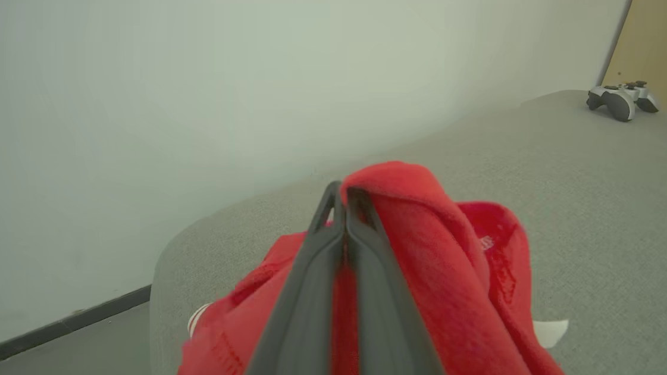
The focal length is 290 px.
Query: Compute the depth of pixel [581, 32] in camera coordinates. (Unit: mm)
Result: 952 mm.
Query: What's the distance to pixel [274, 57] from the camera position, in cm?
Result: 61.3 cm.
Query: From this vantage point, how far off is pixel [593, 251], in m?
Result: 0.312 m.
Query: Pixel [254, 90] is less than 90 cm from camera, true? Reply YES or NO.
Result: YES.
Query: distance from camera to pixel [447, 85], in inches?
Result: 33.0 in.
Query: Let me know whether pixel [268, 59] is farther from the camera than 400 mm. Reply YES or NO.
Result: YES.
